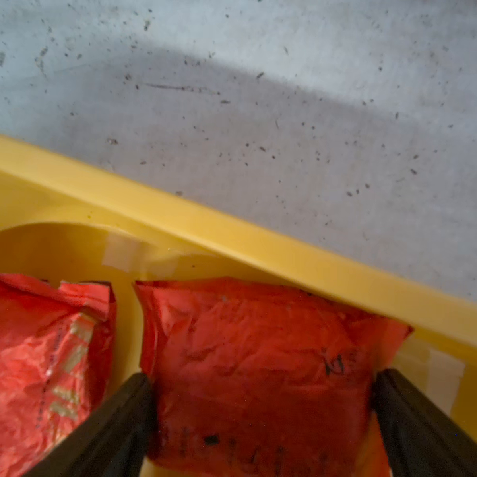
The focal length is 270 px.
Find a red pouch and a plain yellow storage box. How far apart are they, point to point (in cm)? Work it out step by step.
Red pouch: at (262, 360), depth ≈ 7.9 cm
Plain yellow storage box: at (109, 232), depth ≈ 10.8 cm
Difference in the image plane ≈ 7.1 cm
Depth difference = 10.8 - 7.9 = 2.9 cm
Total distance = √(difference in the image plane² + depth difference²) = √(7.1² + 2.9²) = 7.7 cm
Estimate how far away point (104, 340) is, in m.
0.094
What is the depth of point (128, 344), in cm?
10.6
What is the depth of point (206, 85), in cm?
11.1
